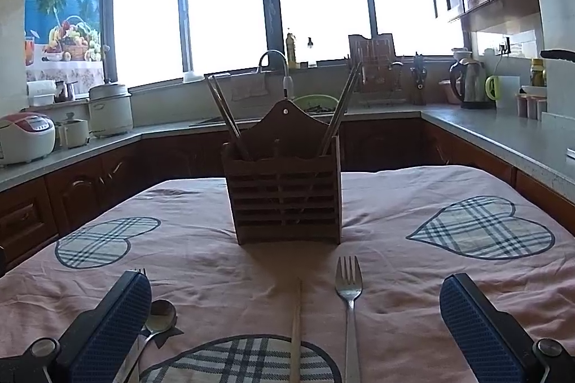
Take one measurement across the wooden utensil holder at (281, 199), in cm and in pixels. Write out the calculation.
True size: about 14.4 cm
Edge pixels: (229, 197), (340, 189)
Size in pixels = sqrt((340 - 229)^2 + (197 - 189)^2) = 111 px
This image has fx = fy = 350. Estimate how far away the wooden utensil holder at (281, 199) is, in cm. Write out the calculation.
Distance = focal length * true size / size in pixels = 350 * 14.4 / 111 = 45.4 cm
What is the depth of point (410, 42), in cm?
207.1
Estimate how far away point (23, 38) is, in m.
1.374
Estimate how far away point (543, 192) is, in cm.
48.5
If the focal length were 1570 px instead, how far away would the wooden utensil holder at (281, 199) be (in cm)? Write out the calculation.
Distance = focal length * true size / size in pixels = 1570 * 14.4 / 111 = 203.7 cm
